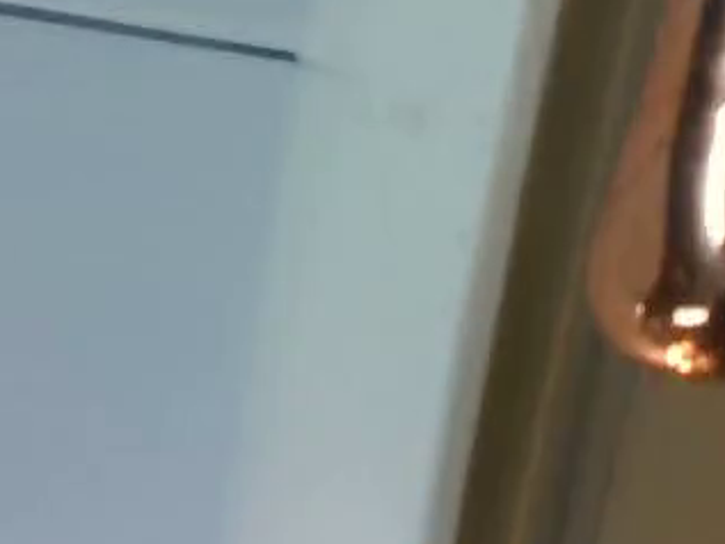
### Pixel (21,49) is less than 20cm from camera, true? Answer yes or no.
No

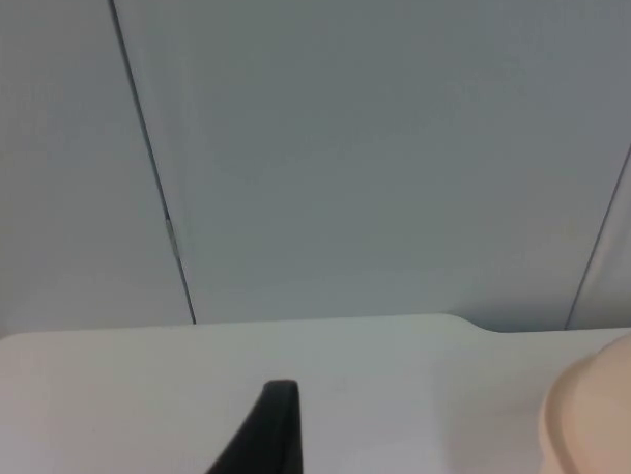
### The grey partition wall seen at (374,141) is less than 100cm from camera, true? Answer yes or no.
Yes

